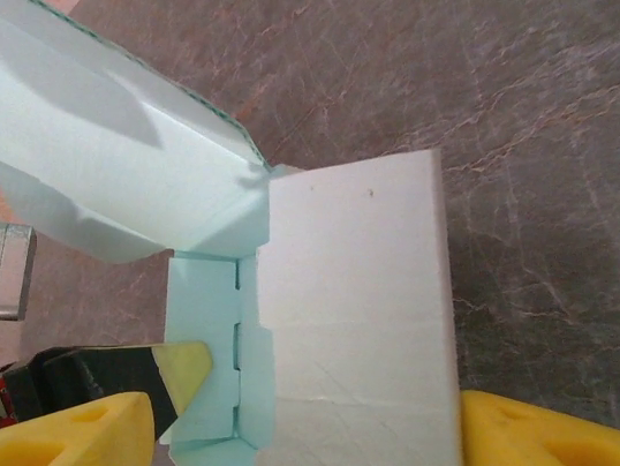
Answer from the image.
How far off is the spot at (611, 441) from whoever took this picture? 7 centimetres.
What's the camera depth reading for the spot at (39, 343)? 55 centimetres.
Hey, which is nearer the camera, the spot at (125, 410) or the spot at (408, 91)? The spot at (125, 410).
